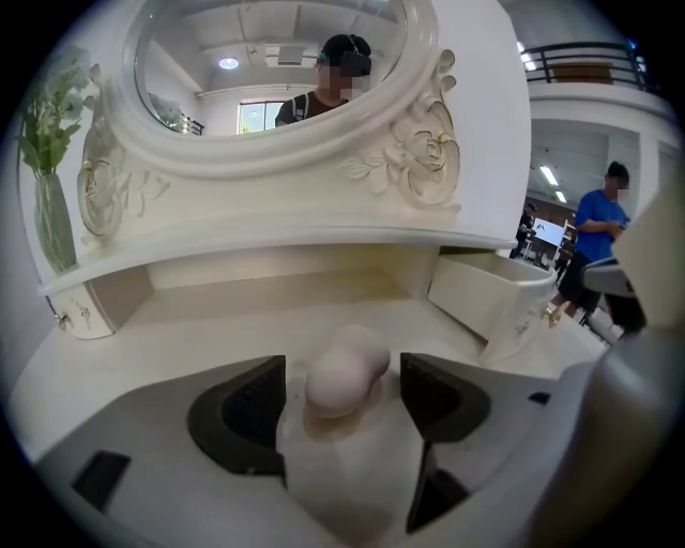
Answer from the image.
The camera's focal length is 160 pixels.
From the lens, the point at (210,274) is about nineteen centimetres away.
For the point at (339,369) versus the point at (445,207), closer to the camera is the point at (339,369).
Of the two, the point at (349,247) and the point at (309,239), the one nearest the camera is the point at (309,239).
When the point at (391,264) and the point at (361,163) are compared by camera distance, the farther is the point at (391,264).
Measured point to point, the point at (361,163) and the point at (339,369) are twenty-three centimetres apart.
